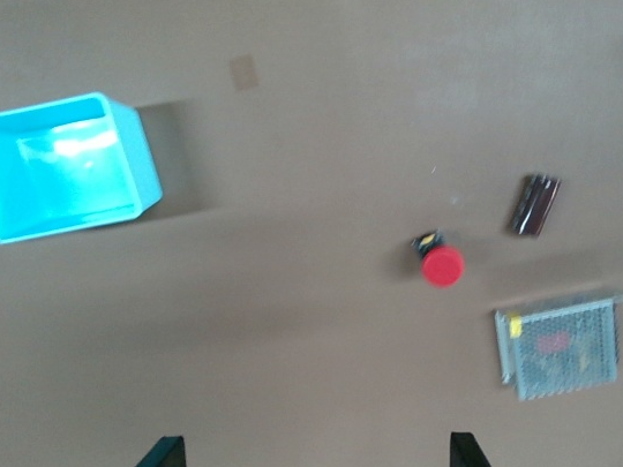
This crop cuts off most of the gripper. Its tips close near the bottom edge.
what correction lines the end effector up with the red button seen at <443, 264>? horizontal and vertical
right by 9.8 cm, then up by 5.1 cm
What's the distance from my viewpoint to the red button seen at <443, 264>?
approximately 41.5 cm
